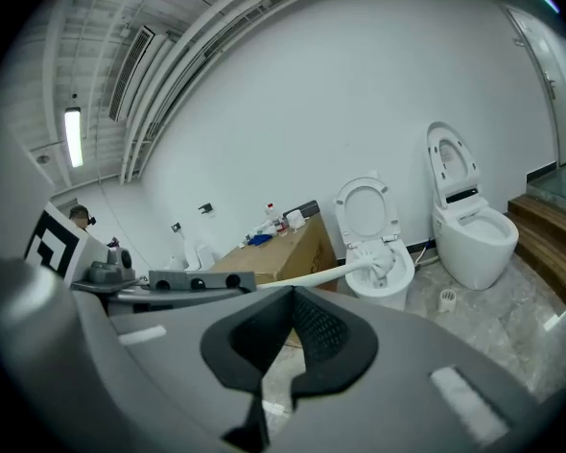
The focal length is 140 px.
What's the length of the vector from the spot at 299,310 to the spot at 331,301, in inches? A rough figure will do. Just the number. 1
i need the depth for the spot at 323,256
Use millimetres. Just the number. 1024
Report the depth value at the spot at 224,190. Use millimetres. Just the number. 1566
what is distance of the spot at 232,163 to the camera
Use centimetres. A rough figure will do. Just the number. 138
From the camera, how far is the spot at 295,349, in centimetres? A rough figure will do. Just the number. 79
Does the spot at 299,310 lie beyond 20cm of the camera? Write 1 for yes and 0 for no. 0
